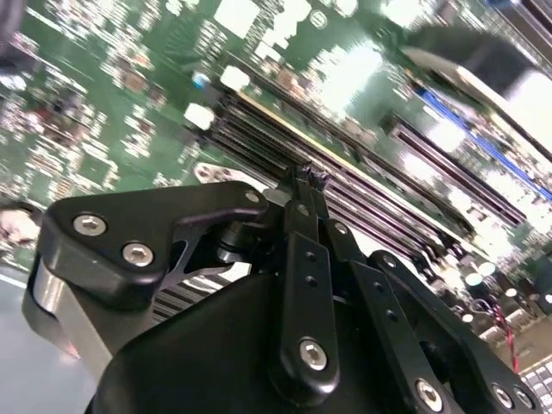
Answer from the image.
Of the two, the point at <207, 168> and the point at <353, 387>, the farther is the point at <207, 168>.
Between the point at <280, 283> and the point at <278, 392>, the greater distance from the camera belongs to the point at <280, 283>.
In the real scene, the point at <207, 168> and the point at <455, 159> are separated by 0.120 metres, point to point.
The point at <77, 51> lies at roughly 0.138 metres from the camera.
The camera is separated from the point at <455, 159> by 0.164 metres.
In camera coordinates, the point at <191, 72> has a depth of 0.142 metres.
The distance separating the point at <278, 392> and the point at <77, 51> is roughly 0.147 metres.
